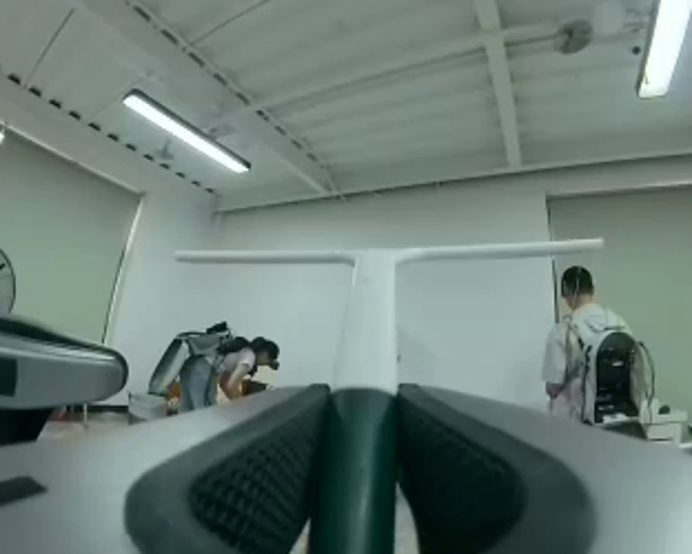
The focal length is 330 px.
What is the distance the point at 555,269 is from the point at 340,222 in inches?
82.05

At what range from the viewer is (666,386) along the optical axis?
5.872ft

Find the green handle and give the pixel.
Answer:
(351, 552)

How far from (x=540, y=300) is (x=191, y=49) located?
3.057 meters

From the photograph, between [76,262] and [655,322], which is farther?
[76,262]

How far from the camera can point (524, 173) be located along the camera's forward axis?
8.361 ft

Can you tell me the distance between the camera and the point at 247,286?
12.686 feet

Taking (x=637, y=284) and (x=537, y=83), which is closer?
(x=537, y=83)

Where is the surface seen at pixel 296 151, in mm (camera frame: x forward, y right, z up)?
(2880, -467, 1130)

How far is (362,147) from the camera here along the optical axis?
2.801 m

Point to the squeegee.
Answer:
(371, 295)

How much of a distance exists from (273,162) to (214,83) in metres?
1.310

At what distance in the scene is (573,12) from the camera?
1155mm

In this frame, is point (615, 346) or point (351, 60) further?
point (351, 60)

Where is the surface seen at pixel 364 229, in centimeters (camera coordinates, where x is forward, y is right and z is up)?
(326.2, 18.5, 46.9)

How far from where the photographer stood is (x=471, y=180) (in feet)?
9.162

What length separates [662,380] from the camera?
1.816 metres

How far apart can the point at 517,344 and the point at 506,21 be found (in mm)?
2183

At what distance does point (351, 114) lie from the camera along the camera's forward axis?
2348mm
